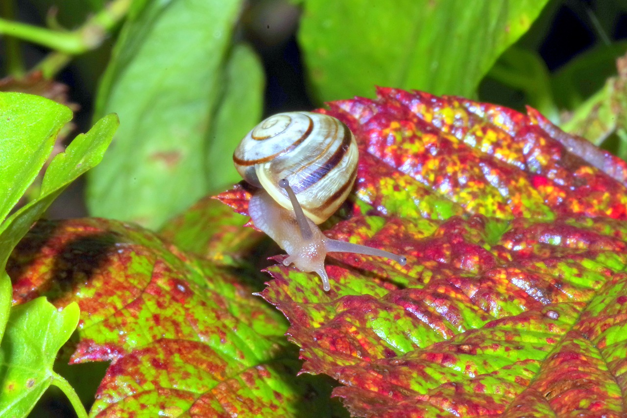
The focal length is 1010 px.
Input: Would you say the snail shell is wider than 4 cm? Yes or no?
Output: no
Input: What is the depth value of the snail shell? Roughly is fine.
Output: About 16 cm.
